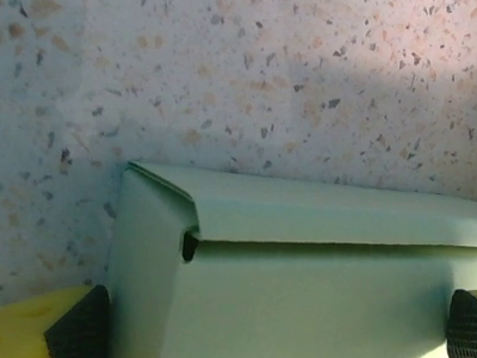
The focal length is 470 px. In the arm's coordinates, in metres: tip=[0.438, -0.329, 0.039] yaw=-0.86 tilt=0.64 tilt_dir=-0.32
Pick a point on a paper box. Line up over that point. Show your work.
Paper box: at (279, 303)
Going straight down, the gripper lands at: (281, 312)
Offset right in the picture: about -0.009 m
Offset up in the picture: about 0.011 m
Picture right, in the arm's axes = (cos(yaw), sin(yaw)) = (cos(-0.86), sin(-0.86)) = (0.652, -0.758)
Picture up, in the arm's axes = (-sin(yaw), cos(yaw)) = (0.758, 0.652)
Move = offset right * picture right + offset up * picture up = -0.009 * (0.652, -0.758) + 0.011 * (0.758, 0.652) = (0.002, 0.014) m
Target = tip + move = (0.438, -0.329) + (0.002, 0.014) = (0.440, -0.315) m
Length of the move = sqrt(0.002^2 + 0.014^2) = 0.014 m
Lined up already (within 0.02 m)? 0.014 < 0.02, so yes
